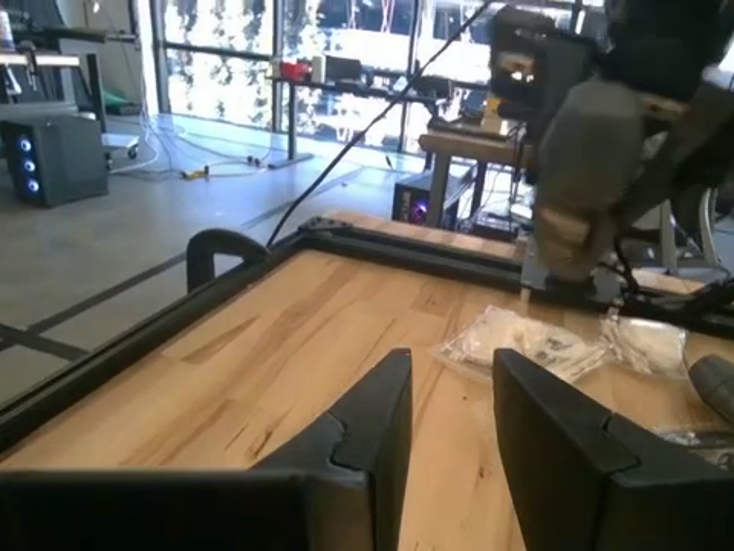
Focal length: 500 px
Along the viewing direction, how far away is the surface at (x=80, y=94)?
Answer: 382 centimetres
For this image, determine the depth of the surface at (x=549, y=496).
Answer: 7 centimetres
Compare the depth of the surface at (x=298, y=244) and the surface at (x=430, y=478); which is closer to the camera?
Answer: The surface at (x=430, y=478)
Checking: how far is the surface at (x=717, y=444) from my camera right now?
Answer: 37 centimetres
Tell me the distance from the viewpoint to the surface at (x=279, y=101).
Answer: 470 centimetres
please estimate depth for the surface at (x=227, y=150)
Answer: 468 centimetres
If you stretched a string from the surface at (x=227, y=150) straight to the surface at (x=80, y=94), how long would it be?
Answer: 120 centimetres
